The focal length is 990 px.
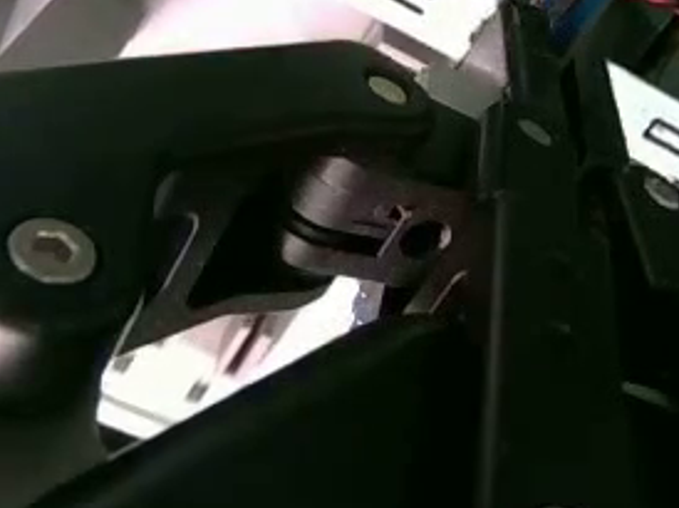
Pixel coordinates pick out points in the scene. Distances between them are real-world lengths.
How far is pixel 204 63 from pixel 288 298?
0.093ft

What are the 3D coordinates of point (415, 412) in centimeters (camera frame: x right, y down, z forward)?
(0.6, 1.3, 8.3)

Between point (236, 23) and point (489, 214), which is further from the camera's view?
point (236, 23)

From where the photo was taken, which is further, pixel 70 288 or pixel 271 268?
pixel 271 268

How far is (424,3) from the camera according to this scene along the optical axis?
0.633ft

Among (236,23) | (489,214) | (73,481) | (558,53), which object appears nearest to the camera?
(73,481)

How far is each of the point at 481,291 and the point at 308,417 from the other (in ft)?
0.073

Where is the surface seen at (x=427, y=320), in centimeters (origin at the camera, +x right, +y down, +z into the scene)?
(0.8, 0.6, 9.2)

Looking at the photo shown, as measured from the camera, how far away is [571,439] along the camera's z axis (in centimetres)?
7.5

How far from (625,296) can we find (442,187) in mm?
25

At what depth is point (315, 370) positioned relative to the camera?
8.4 centimetres

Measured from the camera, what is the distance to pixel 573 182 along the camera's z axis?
0.370 ft

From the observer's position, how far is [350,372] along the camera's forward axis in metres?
0.084

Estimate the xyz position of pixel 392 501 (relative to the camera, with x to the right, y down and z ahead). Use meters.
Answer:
(0.004, 0.018, 0.075)

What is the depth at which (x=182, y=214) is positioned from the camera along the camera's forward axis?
9.8 cm

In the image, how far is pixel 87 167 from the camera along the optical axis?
0.284ft

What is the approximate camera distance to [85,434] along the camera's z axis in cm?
8.2

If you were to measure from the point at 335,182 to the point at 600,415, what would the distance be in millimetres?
44

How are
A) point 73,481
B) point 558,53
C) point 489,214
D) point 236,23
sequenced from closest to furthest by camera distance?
point 73,481
point 489,214
point 558,53
point 236,23

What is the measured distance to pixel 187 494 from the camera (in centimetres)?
6.9

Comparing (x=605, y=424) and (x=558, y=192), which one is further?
(x=558, y=192)

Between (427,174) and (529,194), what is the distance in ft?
0.051
